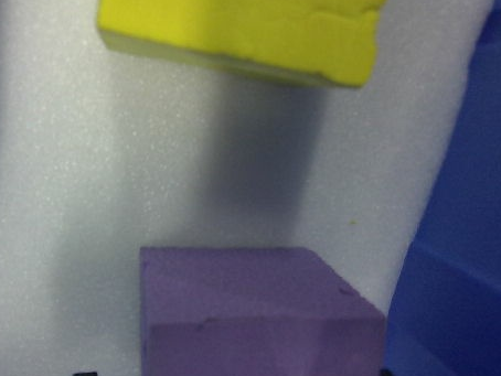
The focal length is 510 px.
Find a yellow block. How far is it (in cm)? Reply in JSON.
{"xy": [247, 3], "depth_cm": 10.7}
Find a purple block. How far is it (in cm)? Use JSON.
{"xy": [263, 361], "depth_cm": 12.6}
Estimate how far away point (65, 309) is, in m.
0.179
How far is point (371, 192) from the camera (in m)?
0.183
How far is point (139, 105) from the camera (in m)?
0.168
